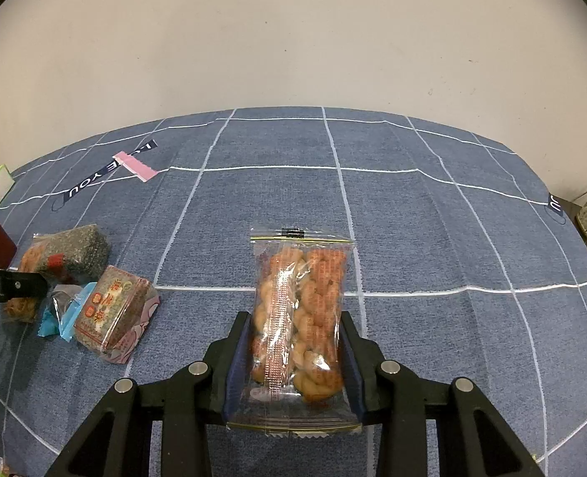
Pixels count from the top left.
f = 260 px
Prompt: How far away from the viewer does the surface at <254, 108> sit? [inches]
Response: 13.2 inches

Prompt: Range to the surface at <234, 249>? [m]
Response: 0.161 meters

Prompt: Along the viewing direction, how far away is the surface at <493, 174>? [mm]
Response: 241 millimeters

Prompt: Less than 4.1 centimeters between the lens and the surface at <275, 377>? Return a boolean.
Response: false

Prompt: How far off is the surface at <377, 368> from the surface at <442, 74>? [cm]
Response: 40.4 centimeters

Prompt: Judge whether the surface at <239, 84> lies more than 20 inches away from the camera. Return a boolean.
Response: false

